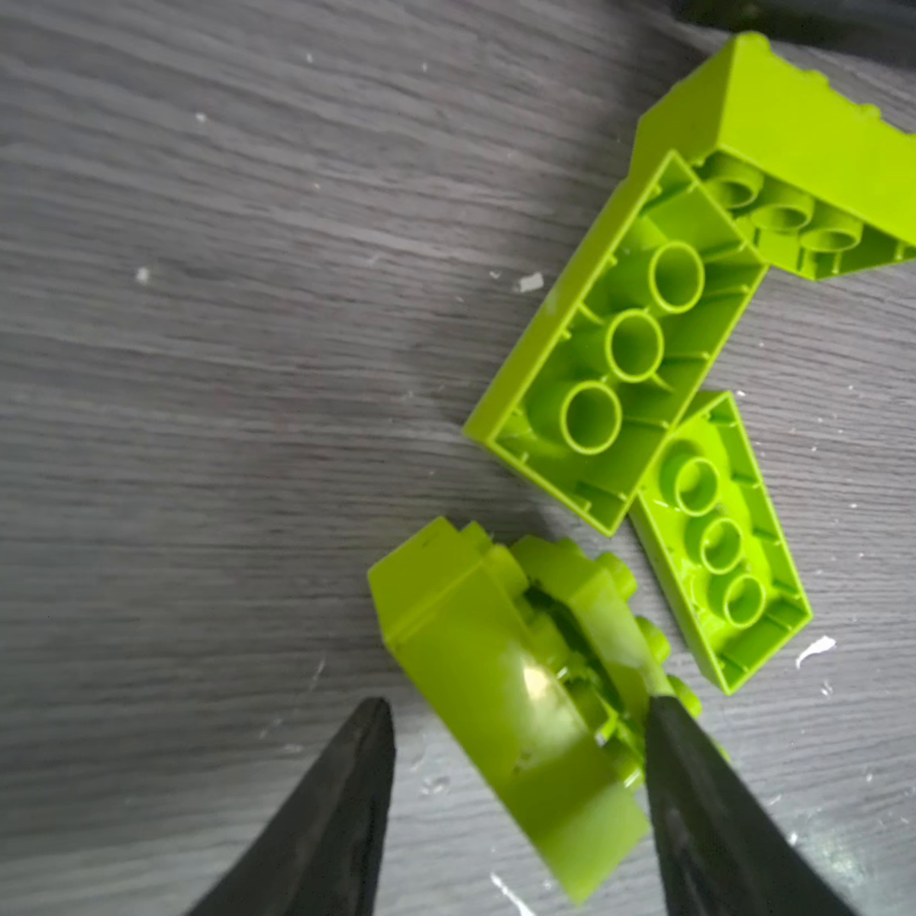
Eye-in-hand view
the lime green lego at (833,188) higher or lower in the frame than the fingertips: higher
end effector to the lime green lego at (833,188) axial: 4.8 cm
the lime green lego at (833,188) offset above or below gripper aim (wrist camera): up by 8.3 cm
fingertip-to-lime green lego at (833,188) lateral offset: right by 6.4 cm
